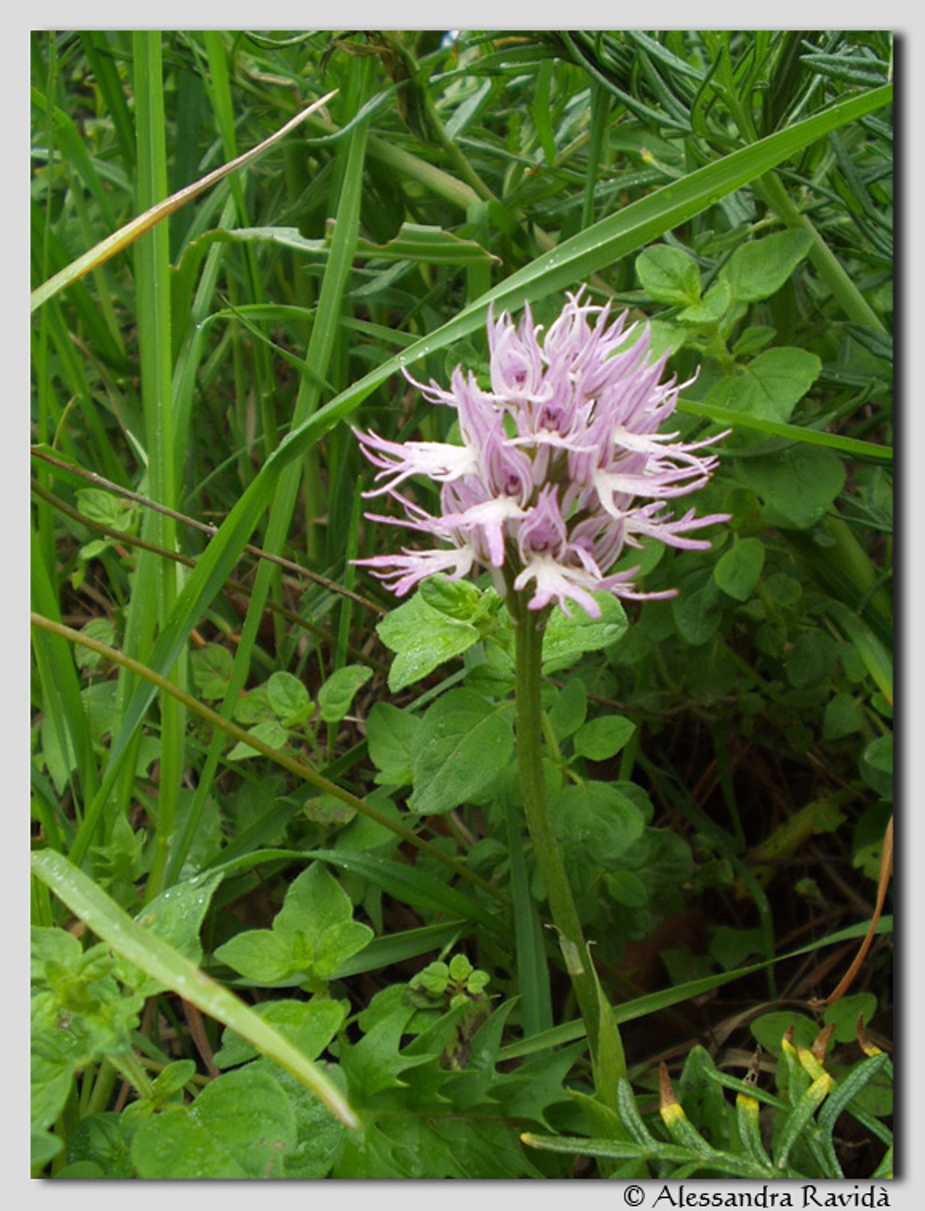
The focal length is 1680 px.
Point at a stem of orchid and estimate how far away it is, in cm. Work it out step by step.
Location: (540, 813)
Endpoints: (511, 595), (594, 1066)
Size in the image = √((594 - 511)² + (1066 - 595)²) = 478 px
Physical size ≈ 6.6 cm
Distance = focal length × physical size / size in the image = 1680 × 6.6 / 478 = 23.2 cm
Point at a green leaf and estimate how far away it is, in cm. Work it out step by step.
Location: (180, 975)
Endpoints: (32, 856), (356, 1119)
Size in the image = √((356 - 32)² + (1119 - 856)²) = 417 px
Physical size ≈ 5.2 cm
Distance = focal length × physical size / size in the image = 1680 × 5.2 / 417 = 20.9 cm
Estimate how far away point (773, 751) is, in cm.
32.6
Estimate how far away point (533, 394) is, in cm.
20.5
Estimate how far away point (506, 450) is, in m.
0.204
